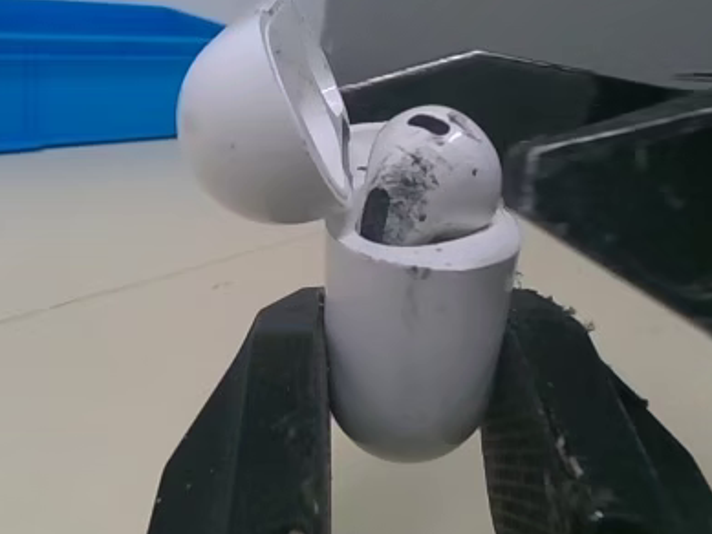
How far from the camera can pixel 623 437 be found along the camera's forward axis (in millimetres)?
64

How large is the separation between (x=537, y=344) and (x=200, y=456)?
3.4 cm

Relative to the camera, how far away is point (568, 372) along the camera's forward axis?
69 millimetres

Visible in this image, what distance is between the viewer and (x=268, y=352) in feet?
0.239

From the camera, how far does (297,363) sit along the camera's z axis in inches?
2.81

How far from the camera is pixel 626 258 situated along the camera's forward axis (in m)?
0.075

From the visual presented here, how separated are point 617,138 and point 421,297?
2.5 centimetres

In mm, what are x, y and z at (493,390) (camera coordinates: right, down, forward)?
(15, 13, 78)

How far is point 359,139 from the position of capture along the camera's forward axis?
0.249 feet

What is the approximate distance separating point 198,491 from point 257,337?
0.018 m

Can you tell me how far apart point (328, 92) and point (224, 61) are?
14 millimetres

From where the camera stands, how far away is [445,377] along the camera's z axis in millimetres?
72

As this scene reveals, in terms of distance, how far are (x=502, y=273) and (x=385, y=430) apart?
21 millimetres

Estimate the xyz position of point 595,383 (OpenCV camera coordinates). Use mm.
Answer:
(22, 11, 68)

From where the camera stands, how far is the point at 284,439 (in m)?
0.063

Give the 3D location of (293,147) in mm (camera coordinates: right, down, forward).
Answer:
(-6, -11, 65)

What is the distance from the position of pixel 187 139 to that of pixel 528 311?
0.039 meters

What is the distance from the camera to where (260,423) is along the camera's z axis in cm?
6.5
